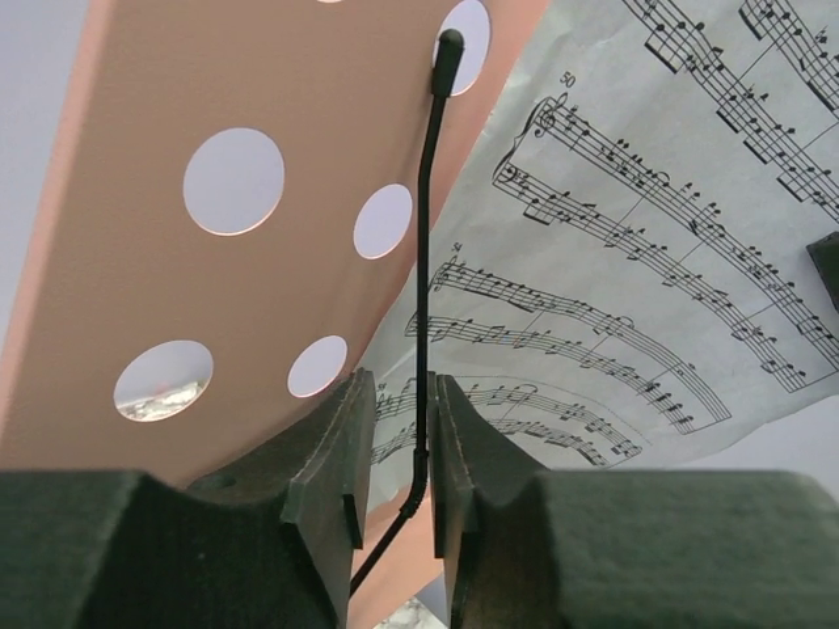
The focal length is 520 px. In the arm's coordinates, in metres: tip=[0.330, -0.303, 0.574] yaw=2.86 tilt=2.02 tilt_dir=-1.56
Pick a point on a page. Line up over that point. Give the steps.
Page: pixel (633, 313)
Where the gripper would land: (400, 386)
Offset right in the picture: about 0.078 m
Offset up in the picture: about 0.063 m
Picture right, in the arm's axes = (cos(yaw), sin(yaw)) = (cos(2.86), sin(2.86)) = (-0.961, 0.278)
Picture up, in the arm's axes = (-sin(yaw), cos(yaw)) = (-0.278, -0.961)
Move = offset right * picture right + offset up * picture up = 0.078 * (-0.961, 0.278) + 0.063 * (-0.278, -0.961) = (-0.092, -0.039) m
Goal = tip + move = (0.330, -0.303) + (-0.092, -0.039) = (0.238, -0.342) m
Length of the move = sqrt((-0.092)^2 + (-0.039)^2) = 0.100 m
Lined up already (within 0.02 m)? 0.100 >= 0.02, so no
